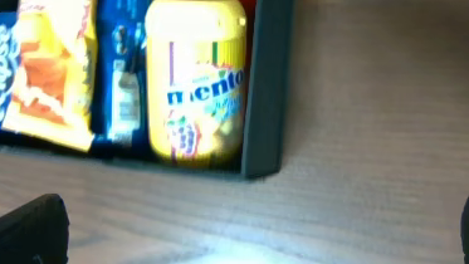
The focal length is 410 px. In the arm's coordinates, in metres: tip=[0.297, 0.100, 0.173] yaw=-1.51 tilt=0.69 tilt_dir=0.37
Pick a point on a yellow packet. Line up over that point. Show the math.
Yellow packet: pixel (54, 29)
Where the gripper would land: (327, 188)
Offset right in the image: about -0.144 m
Offset up in the image: about 0.090 m
Image right, in the arm's axes = (cos(yaw), sin(yaw)) = (cos(-1.51), sin(-1.51)) = (0.061, -0.998)
Image up, in the arm's axes = (-sin(yaw), cos(yaw)) = (0.998, 0.061)
Move = offset right * image right + offset up * image up = -0.144 * (0.061, -0.998) + 0.090 * (0.998, 0.061) = (0.081, 0.149) m
Goal = tip + move = (0.297, 0.100) + (0.081, 0.149) = (0.378, 0.249) m
Distance to move = sqrt(0.081^2 + 0.149^2) = 0.170 m
Lined up already (within 0.02 m)? 0.170 >= 0.02, so no
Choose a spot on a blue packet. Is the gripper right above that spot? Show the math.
Blue packet: pixel (1, 63)
Where the gripper would land: (327, 188)
Offset right in the image: about -0.196 m
Offset up in the image: about 0.077 m
Image right, in the arm's axes = (cos(yaw), sin(yaw)) = (cos(-1.51), sin(-1.51)) = (0.061, -0.998)
Image up, in the arm's axes = (-sin(yaw), cos(yaw)) = (0.998, 0.061)
Move = offset right * image right + offset up * image up = -0.196 * (0.061, -0.998) + 0.077 * (0.998, 0.061) = (0.065, 0.200) m
Goal = tip + move = (0.297, 0.100) + (0.065, 0.200) = (0.362, 0.300) m
Distance to move = sqrt(0.065^2 + 0.200^2) = 0.210 m
Lined up (within 0.02 m)? 0.210 >= 0.02, so no
